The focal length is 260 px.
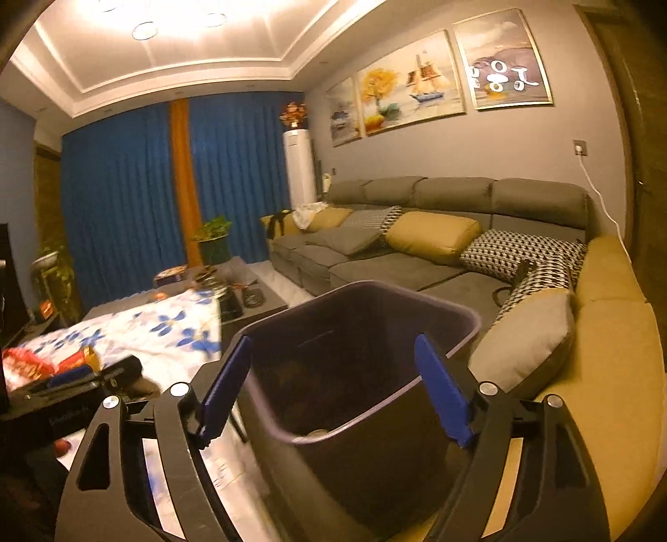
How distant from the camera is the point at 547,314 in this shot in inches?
11.98

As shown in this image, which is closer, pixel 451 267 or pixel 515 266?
pixel 515 266

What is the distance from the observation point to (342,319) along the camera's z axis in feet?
1.320

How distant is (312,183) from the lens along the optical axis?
10.814 feet

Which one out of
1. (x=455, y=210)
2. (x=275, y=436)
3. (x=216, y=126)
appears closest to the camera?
(x=275, y=436)

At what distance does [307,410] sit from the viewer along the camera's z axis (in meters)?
0.378

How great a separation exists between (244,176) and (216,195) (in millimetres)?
450

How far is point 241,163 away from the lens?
10.017ft

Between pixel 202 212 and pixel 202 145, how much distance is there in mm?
898

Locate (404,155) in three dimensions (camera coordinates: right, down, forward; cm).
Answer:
(65.5, -104.9, 208.7)

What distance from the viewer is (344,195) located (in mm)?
2710

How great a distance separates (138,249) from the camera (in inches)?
101.90

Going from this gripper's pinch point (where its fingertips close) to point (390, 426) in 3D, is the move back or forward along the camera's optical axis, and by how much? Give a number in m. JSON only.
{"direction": "forward", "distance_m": 0.047}

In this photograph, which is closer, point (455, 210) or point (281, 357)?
point (281, 357)

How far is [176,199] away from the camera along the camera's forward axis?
8.956ft

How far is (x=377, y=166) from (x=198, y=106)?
249.9 cm

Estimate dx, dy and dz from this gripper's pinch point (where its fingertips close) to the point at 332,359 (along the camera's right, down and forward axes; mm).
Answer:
(0, 103, 272)

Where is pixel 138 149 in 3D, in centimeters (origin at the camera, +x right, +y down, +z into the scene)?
(-244.8, -155.9, 230.1)

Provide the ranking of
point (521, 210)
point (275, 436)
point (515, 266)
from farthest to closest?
point (521, 210)
point (515, 266)
point (275, 436)

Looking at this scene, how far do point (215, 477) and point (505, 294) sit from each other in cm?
116.5

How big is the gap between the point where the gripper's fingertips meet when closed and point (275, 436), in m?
0.090

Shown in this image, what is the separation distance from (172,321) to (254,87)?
3519 millimetres

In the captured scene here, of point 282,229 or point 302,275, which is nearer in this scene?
point 302,275

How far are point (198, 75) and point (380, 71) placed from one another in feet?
6.975

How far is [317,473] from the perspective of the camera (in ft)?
0.504

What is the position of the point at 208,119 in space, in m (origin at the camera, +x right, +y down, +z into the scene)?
(-1.628, -2.015, 2.676)

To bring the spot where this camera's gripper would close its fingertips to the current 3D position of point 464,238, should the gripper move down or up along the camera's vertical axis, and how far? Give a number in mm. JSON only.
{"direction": "up", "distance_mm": 230}
